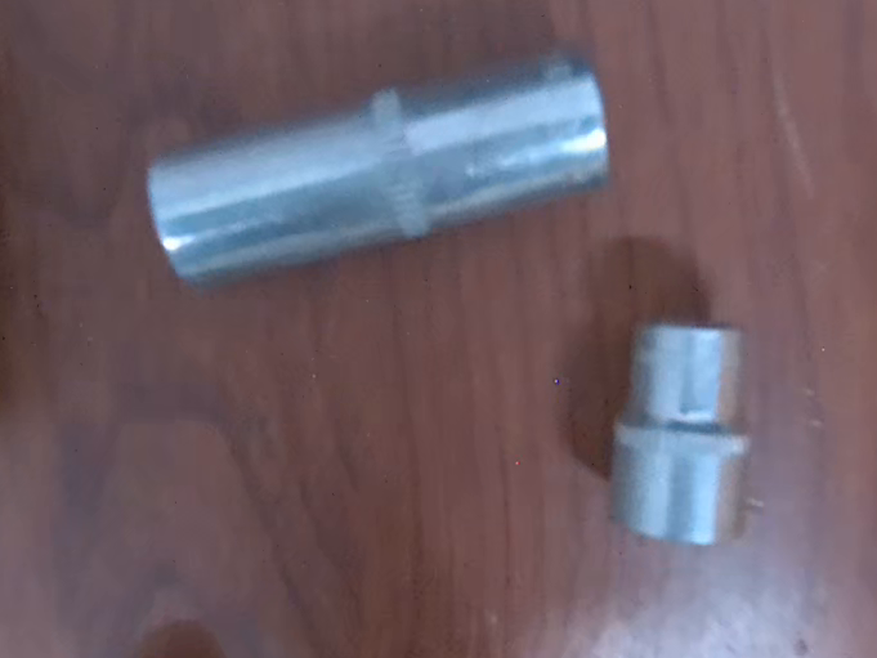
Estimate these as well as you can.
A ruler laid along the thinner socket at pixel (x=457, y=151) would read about 5 cm.
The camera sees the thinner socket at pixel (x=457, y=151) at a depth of 9 cm.
